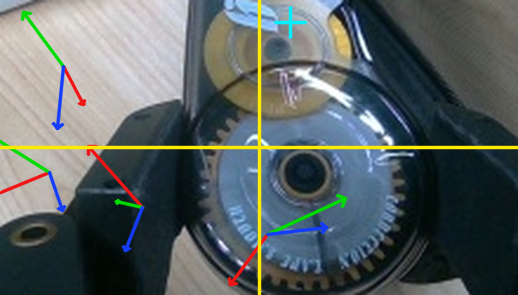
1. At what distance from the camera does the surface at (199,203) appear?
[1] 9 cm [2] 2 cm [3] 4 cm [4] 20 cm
1
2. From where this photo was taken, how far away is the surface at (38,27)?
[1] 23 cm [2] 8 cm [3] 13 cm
1
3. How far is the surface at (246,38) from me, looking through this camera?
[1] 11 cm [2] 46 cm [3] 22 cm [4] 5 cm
1
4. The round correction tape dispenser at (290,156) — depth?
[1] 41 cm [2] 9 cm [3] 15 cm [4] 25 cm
2
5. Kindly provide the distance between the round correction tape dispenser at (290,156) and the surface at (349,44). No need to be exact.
3 cm
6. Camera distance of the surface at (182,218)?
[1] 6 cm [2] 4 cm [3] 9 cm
3
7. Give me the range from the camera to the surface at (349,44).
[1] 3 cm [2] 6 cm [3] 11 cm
3
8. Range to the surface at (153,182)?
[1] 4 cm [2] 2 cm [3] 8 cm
3
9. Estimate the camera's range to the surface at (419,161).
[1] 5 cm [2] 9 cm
2
